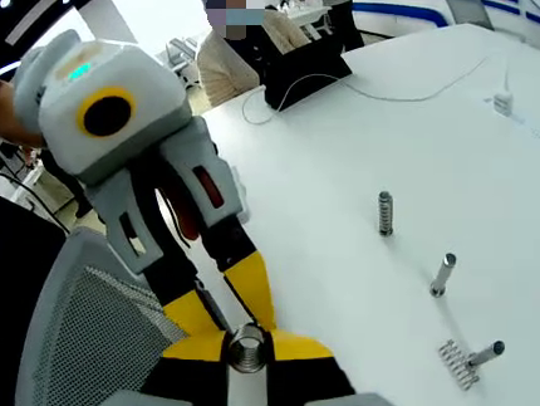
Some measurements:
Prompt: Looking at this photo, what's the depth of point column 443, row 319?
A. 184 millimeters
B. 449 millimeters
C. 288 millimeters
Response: A. 184 millimeters

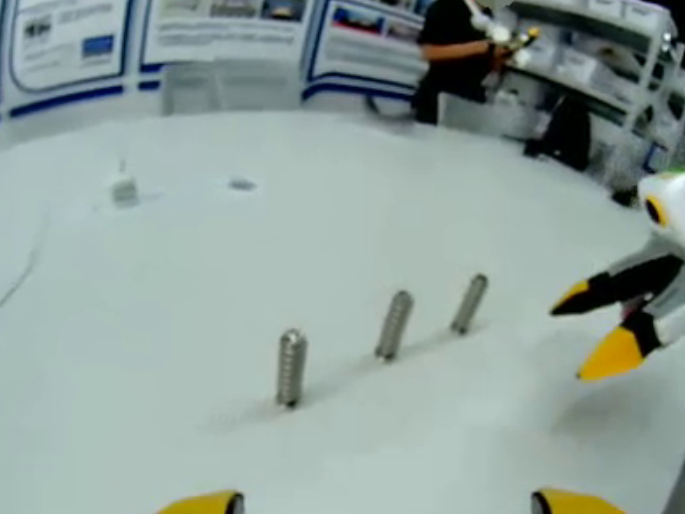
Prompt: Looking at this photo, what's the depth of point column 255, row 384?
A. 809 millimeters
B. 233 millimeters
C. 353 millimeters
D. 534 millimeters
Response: B. 233 millimeters

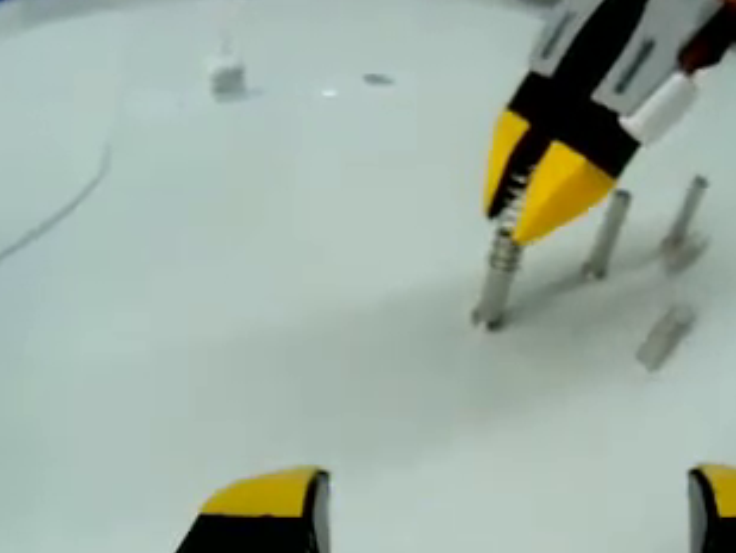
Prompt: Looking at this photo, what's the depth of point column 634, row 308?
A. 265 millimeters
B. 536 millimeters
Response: A. 265 millimeters

